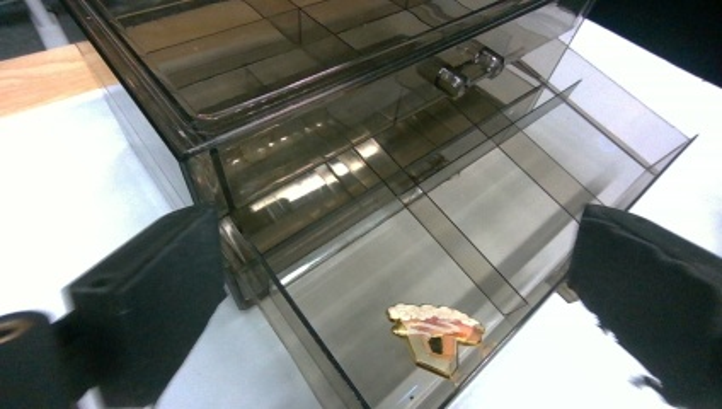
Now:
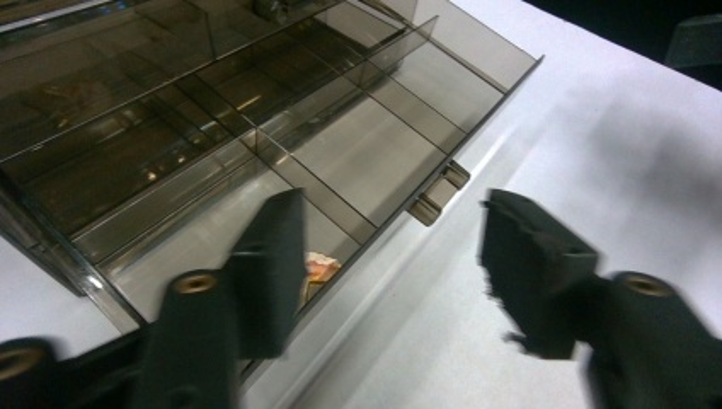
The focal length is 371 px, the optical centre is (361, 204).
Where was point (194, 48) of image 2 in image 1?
[384, 114]
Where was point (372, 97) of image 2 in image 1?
[499, 148]
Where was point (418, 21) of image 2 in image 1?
[559, 83]
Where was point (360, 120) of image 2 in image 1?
[485, 170]
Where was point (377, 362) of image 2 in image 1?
out of view
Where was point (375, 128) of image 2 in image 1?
[500, 180]
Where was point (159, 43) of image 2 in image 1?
[363, 112]
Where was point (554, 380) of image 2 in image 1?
out of view
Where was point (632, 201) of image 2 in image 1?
out of view
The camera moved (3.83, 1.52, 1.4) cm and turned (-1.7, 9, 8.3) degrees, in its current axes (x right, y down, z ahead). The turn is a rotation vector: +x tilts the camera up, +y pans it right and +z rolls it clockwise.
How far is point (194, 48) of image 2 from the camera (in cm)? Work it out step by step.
In image 1: (384, 114)
Lens distortion: small
With the camera's turn undone = (384, 114) rotated by (1.7, -9, -8.3) degrees = (311, 104)
Parallax in x = 311 - 194 = 117 px
Pixels from centre = 311 - 361 = -50 px
Depth = (focal length * move right - pixels from centre * move ahead) / parallax = (371 * 3.83 - (-50) * 1.4) / 117 = (1420.93 - (-70)) / 117 = 1490.93 / 117 = 12.7 cm
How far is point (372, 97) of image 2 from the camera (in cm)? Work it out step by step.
In image 1: (499, 148)
Lens distortion: small
With the camera's turn undone = (499, 148) rotated by (1.7, -9, -8.3) degrees = (427, 125)
Parallax in x = 427 - 372 = 55 px
Pixels from centre = 427 - 361 = 66 px
Depth = (focal length * move right - pixels from centre * move ahead) / parallax = (371 * 3.83 - 66 * 1.4) / 55 = (1420.93 - 92.4) / 55 = 1328.53 / 55 = 24.2 cm
